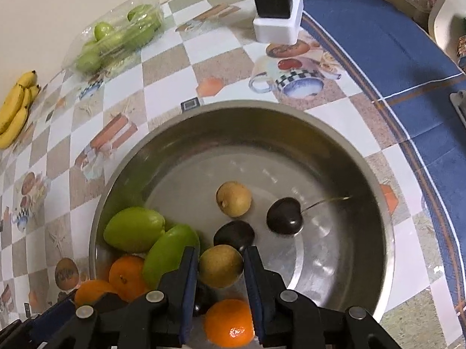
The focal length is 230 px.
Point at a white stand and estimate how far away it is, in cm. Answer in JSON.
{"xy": [278, 31], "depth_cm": 20.5}
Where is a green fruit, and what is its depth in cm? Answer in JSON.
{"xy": [134, 228], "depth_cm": 17.1}
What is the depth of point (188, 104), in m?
0.228
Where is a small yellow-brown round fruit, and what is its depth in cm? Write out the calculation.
Pixel: (234, 198)
Edges: (220, 185), (246, 211)
Size in the image = sqrt((246 - 220)**2 + (211 - 185)**2) = 37 px
True size ~ 2.6 cm
Distance from the camera = focal length * true size / size in the image = 230 * 2.6 / 37 = 16.2 cm
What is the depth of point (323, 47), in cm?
20.4
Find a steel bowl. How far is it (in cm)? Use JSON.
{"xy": [276, 149], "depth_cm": 18.1}
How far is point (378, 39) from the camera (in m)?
0.186
